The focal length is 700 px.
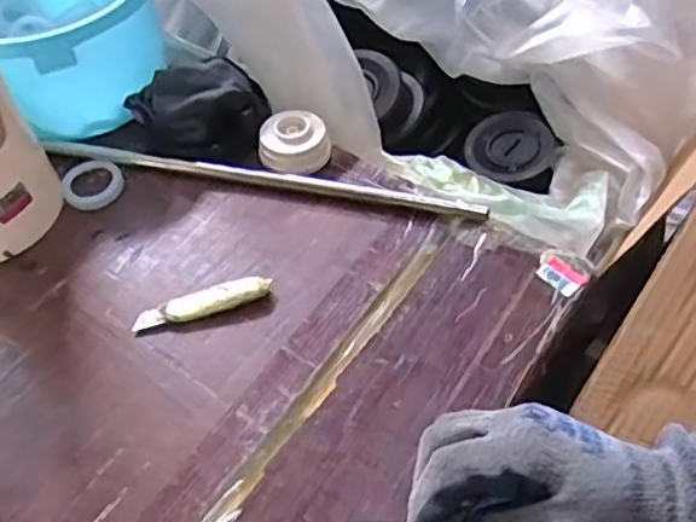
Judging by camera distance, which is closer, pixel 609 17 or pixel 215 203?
pixel 215 203

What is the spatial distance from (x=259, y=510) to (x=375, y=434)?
9.6cm

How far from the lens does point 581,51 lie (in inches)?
28.29

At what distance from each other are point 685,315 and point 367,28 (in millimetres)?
553

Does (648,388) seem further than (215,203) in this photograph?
No

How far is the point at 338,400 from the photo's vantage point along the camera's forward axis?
519 mm

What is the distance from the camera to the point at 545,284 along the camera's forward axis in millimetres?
580

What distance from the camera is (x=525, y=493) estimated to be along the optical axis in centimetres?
33.1

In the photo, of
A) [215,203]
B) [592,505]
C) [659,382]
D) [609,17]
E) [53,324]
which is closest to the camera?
[592,505]

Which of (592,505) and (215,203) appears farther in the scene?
(215,203)

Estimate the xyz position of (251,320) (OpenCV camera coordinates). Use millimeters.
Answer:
(-78, 49, 567)

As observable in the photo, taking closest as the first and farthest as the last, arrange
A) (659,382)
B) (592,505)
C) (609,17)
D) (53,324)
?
(592,505) → (659,382) → (53,324) → (609,17)

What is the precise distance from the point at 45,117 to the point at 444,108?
48.9 cm

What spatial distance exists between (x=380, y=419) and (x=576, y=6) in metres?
0.500

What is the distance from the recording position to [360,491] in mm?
474

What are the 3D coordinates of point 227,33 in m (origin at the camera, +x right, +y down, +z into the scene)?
(-0.117, -0.221, 0.675)

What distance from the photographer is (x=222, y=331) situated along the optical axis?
0.561 metres

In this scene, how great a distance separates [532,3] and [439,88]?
0.149 m

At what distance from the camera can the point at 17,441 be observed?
50.3 centimetres

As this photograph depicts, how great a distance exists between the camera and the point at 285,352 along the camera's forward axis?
1.788 feet

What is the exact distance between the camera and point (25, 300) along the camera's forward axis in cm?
58.6

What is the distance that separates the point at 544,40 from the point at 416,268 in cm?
30.2

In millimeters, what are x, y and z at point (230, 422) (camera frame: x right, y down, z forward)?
(-86, 118, 509)
